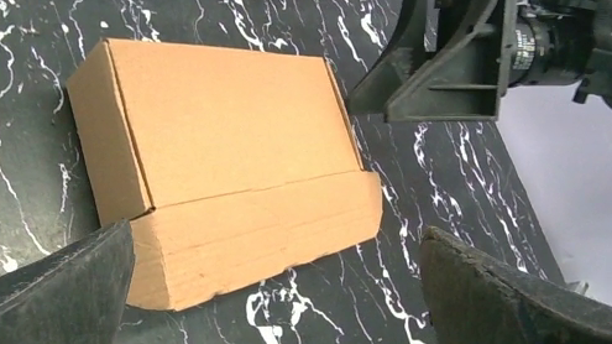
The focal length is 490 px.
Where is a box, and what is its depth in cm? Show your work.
Position in the image: (218, 147)
Edges: (187, 45), (265, 277)
Apparent size = √((265 - 187)² + (277 - 45)²) = 245 px
Physical size ≈ 13.8 cm
Distance = focal length × physical size / apparent size = 490 × 13.8 / 245 = 27.6 cm
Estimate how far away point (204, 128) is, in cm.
26.7
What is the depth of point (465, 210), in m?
0.553
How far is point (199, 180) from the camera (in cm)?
25.3
